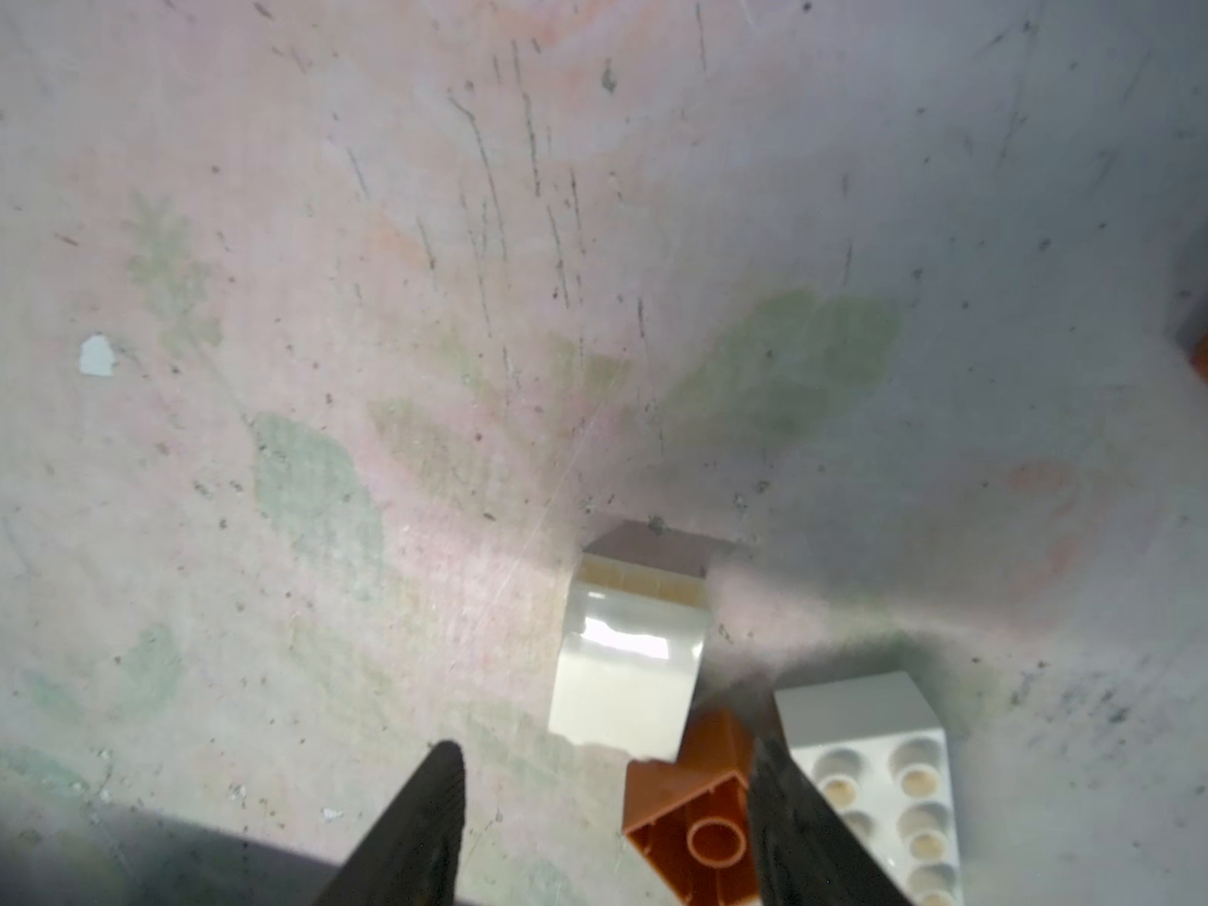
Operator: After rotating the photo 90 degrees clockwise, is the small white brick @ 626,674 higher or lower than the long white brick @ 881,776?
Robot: higher
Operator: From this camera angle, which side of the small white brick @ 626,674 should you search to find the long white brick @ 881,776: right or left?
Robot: right
